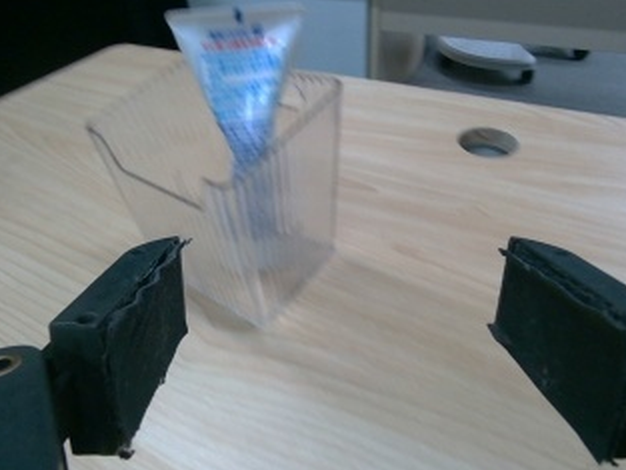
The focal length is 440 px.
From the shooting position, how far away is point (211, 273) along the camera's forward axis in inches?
9.68

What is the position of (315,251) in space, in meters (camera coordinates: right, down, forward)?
(0.001, 0.010, 0.276)

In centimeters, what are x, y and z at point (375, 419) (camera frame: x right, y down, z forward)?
(3.0, 8.9, 21.1)

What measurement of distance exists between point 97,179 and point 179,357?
8.38 inches

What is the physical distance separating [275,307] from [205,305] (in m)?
0.04

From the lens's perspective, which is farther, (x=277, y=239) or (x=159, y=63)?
(x=159, y=63)

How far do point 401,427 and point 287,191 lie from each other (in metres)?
0.13

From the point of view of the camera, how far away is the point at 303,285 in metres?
0.27

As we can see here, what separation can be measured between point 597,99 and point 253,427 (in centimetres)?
189.5

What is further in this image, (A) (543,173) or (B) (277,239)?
(A) (543,173)

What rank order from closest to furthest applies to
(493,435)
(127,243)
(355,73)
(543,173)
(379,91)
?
(493,435) → (127,243) → (543,173) → (379,91) → (355,73)

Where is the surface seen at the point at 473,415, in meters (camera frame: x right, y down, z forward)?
(0.077, 0.086, 0.210)

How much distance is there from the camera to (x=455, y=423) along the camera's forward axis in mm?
207

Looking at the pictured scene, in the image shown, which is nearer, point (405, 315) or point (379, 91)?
point (405, 315)

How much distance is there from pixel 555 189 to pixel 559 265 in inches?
11.35

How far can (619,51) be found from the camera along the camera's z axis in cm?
113.7

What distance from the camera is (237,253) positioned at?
217 millimetres

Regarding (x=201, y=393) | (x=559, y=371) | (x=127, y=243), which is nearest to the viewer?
(x=559, y=371)

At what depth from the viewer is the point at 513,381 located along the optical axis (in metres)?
0.22

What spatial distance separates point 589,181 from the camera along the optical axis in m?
0.33

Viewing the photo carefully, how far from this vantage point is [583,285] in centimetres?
7.3

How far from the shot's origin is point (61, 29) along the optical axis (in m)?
1.25

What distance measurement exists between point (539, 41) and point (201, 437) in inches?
53.86
